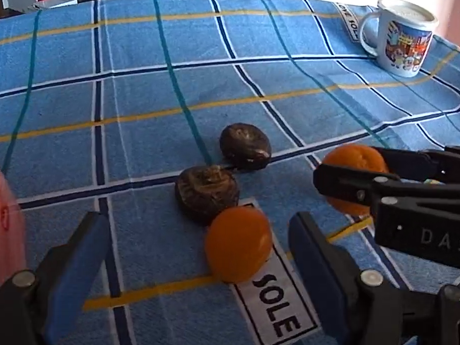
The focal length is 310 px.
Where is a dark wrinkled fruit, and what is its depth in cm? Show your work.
Pixel: (207, 193)
Edge pixels: (179, 208), (232, 174)
Apparent size = √((232 − 179)² + (208 − 174)²) = 63 px
Actual size ≈ 3.8 cm
Distance from the camera = focal length × actual size / apparent size = 310 × 3.8 / 63 = 18.7 cm
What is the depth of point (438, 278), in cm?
13.6
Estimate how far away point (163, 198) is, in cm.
19.3
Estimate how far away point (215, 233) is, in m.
0.15
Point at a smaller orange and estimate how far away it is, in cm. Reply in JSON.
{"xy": [239, 251], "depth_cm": 14.0}
